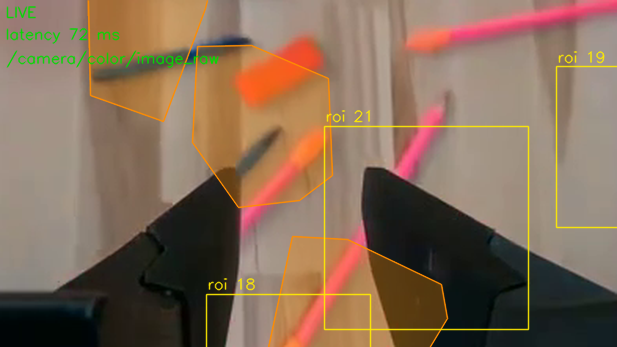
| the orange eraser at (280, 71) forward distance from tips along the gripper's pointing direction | 0.18 meters |
